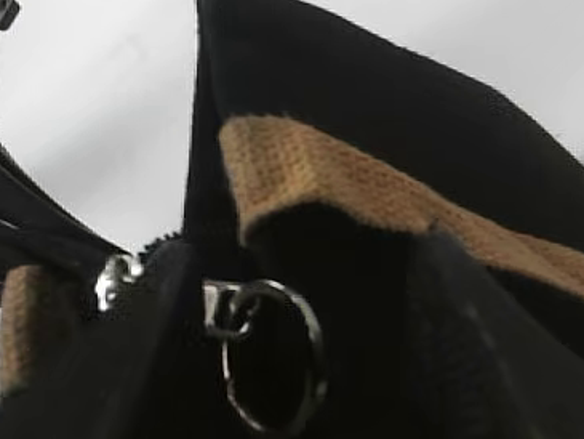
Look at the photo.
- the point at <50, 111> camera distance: 509 millimeters
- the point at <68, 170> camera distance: 473 millimeters
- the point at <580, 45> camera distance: 302 millimeters
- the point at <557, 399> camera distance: 79 millimeters
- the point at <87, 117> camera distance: 482 millimeters
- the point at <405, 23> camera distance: 358 millimeters
